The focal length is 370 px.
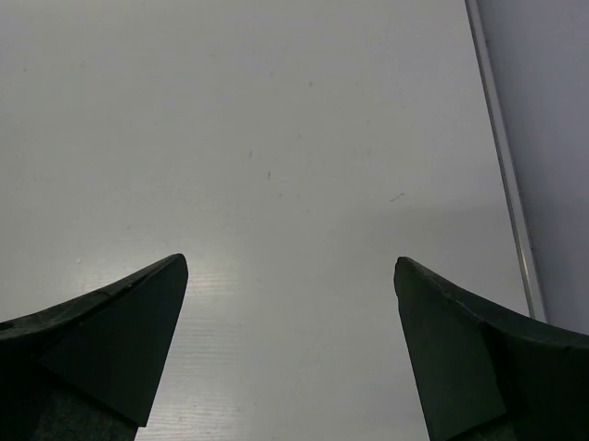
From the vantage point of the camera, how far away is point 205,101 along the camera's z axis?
469 millimetres

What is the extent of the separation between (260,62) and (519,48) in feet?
1.051

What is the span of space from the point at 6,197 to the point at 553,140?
638 mm

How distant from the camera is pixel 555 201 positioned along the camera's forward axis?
37.4 centimetres

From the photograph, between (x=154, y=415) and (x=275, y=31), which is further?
(x=275, y=31)

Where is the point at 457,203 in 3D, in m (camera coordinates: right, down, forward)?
(0.184, -0.019, 0.406)

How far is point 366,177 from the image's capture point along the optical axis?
42.3cm

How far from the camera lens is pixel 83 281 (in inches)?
16.39

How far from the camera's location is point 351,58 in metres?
0.468

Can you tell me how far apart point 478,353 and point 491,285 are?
34.9 cm

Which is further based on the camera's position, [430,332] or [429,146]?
[429,146]

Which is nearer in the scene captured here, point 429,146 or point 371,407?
point 371,407

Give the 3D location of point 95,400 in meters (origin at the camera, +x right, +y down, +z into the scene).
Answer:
(-0.048, 0.043, 0.087)

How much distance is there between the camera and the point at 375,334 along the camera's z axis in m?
0.377

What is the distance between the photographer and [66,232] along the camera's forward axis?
0.434m

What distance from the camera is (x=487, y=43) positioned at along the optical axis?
482 millimetres

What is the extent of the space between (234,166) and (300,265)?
14.4 centimetres

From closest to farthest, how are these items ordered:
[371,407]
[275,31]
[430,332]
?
[430,332] < [371,407] < [275,31]

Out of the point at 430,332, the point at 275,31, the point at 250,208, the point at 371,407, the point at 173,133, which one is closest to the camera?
the point at 430,332

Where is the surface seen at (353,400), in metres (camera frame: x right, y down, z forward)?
(0.059, 0.180, 0.362)

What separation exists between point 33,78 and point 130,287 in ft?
1.789

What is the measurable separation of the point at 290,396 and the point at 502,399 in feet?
1.098

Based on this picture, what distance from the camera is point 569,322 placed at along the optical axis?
0.354 metres
